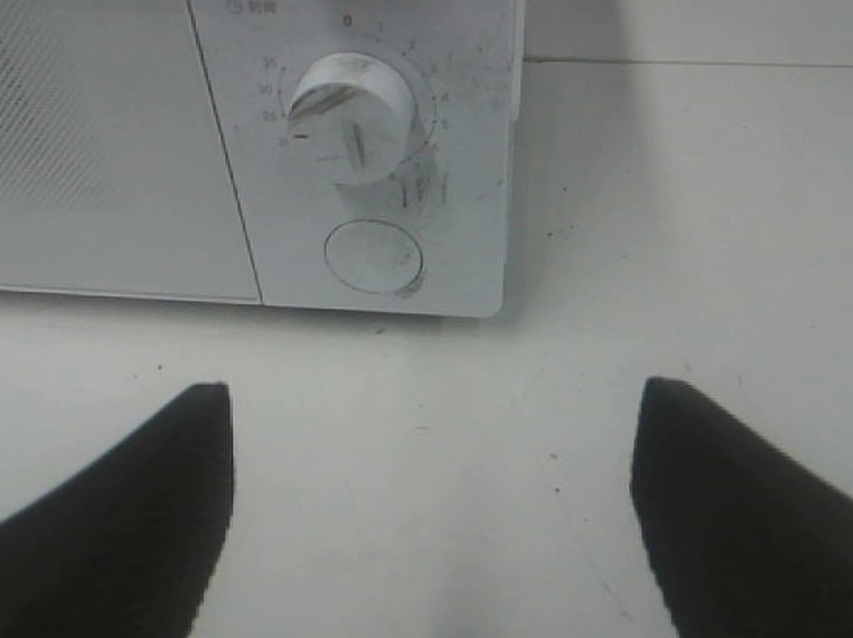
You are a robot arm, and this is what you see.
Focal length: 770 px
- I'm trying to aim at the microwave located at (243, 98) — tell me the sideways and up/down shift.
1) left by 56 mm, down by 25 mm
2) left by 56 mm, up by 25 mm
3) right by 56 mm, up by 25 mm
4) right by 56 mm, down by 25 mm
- 2
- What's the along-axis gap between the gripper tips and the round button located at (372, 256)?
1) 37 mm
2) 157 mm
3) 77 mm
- 2
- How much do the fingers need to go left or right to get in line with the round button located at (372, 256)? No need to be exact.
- left by 18 mm
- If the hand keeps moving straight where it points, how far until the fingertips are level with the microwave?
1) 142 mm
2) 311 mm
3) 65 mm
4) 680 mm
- 1
